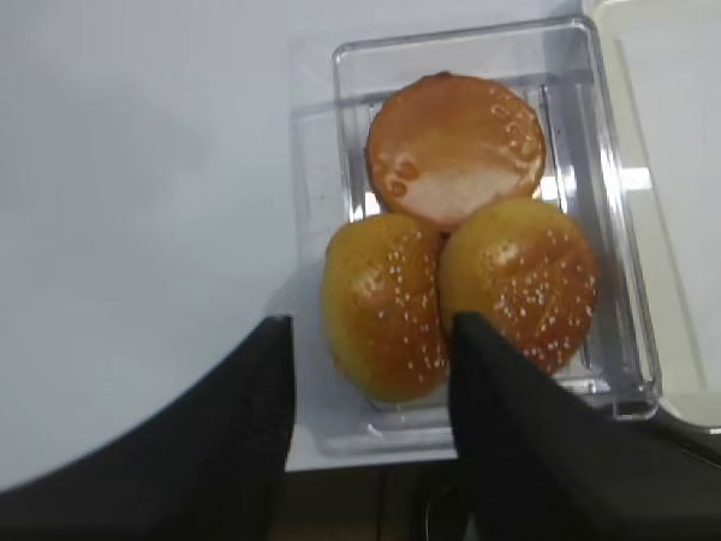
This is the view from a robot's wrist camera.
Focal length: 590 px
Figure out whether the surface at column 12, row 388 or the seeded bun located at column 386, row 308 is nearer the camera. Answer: the seeded bun located at column 386, row 308
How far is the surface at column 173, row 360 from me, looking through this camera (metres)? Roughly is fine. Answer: 0.34 m
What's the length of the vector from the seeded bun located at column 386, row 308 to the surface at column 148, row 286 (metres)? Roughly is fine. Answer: 0.16 m
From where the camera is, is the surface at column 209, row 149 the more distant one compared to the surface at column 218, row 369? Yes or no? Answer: yes
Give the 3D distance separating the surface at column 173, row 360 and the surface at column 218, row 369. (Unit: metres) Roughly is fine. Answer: 0.26 m
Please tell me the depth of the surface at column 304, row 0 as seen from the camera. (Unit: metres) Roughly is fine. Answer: 0.36 m
